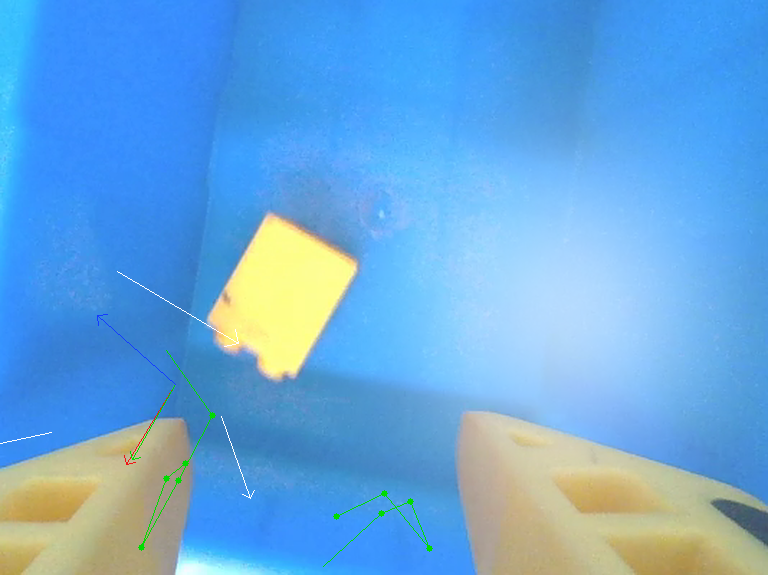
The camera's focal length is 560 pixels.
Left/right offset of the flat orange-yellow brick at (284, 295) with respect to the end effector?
0.4 in to the left
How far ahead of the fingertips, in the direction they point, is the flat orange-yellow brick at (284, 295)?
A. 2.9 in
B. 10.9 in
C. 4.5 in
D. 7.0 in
A
